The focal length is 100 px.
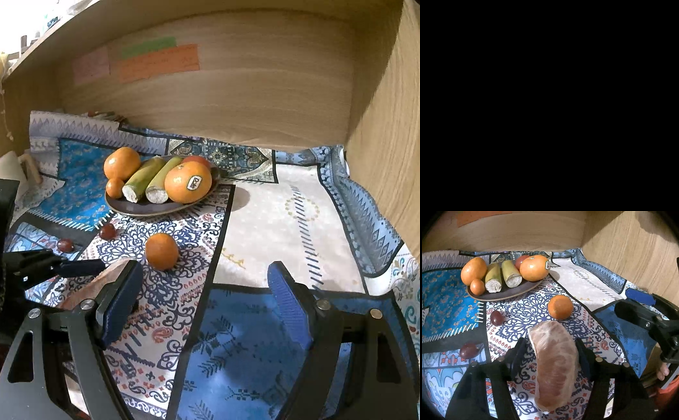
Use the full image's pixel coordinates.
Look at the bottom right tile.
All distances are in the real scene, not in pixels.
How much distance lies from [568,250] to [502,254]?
0.273m

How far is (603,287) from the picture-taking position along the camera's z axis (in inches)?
9.84

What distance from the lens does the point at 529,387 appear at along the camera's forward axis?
79 mm

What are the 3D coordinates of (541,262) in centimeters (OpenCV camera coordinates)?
(-1.6, -9.7, 16.6)

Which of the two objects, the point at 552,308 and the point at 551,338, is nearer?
the point at 551,338

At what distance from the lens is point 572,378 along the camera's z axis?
0.242 feet

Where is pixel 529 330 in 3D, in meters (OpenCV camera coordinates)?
(-0.029, 0.022, 0.129)

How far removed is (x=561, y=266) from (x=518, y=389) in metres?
0.356

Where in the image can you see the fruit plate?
(518, 291)

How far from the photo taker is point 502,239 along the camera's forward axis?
0.242m

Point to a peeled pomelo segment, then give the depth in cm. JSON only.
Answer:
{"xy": [555, 364], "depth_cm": 8.2}

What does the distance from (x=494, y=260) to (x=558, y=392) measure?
14.81 inches

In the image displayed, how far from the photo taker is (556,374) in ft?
0.247

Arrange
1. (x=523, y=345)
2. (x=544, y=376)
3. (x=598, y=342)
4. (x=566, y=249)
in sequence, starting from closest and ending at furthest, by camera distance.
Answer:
1. (x=544, y=376)
2. (x=523, y=345)
3. (x=598, y=342)
4. (x=566, y=249)

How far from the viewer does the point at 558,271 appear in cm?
27.4

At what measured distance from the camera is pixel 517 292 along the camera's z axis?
177 mm

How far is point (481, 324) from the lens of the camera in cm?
12.6

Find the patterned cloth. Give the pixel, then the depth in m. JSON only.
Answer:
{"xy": [521, 314], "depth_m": 0.152}

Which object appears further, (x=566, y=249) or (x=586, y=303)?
(x=566, y=249)

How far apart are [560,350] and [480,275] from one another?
0.655 feet
